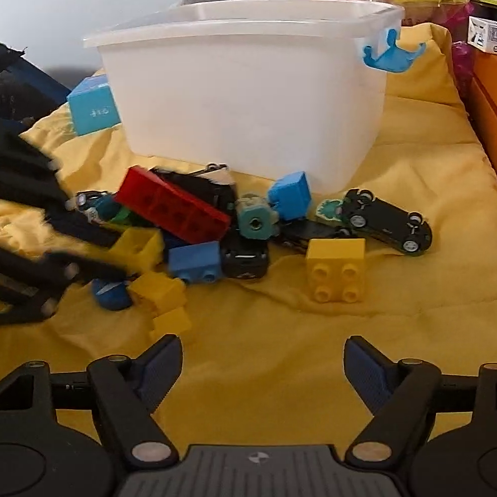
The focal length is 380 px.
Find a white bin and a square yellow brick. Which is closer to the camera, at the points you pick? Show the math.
White bin: at (248, 83), depth ≈ 25.0 cm
Square yellow brick: at (335, 268), depth ≈ 19.9 cm
Depths: 19.9 < 25.0
Closer to the camera: square yellow brick
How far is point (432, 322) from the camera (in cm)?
18.9
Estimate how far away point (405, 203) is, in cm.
26.8
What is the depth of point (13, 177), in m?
0.168
